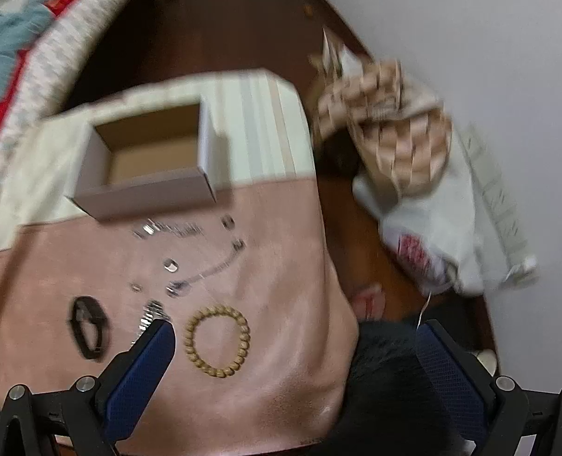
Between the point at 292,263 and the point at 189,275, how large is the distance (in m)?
0.120

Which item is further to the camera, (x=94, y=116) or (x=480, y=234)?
(x=480, y=234)

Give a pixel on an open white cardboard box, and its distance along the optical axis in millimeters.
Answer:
(149, 198), 325 millimeters

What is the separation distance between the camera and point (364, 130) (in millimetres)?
761

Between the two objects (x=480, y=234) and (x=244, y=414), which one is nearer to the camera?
(x=244, y=414)

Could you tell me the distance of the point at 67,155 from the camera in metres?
0.376

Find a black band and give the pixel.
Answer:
(87, 327)

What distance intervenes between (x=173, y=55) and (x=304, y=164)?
4.091 feet

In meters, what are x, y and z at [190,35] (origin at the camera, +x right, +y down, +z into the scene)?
(-0.499, -1.047, 1.247)

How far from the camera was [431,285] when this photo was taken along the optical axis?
666 mm

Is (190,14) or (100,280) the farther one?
(190,14)

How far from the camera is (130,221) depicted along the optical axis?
0.342 metres

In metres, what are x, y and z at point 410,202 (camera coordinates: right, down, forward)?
(0.332, -0.067, 0.685)

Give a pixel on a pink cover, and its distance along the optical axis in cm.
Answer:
(279, 259), 32.8 cm

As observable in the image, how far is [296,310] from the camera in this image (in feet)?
1.003

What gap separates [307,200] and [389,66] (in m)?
0.571

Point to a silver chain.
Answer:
(167, 228)

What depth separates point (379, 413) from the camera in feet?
0.702

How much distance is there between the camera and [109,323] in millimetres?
290

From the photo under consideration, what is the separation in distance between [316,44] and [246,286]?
53.19 inches

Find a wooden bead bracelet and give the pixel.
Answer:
(217, 341)

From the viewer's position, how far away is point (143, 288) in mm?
309
